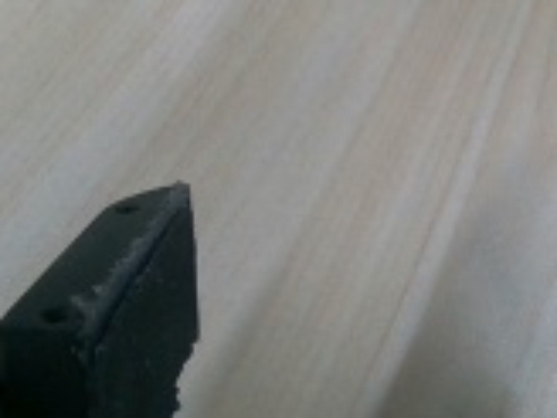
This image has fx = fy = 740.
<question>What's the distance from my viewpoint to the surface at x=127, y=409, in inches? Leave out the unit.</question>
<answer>2.9</answer>
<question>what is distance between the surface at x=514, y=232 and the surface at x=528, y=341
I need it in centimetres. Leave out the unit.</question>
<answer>2.1</answer>
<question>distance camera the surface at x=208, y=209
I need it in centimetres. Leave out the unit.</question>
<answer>13.5</answer>
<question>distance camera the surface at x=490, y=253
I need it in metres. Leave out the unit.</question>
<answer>0.136</answer>
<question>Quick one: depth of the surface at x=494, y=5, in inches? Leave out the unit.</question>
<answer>6.1</answer>
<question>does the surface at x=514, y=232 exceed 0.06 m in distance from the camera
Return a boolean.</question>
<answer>True</answer>
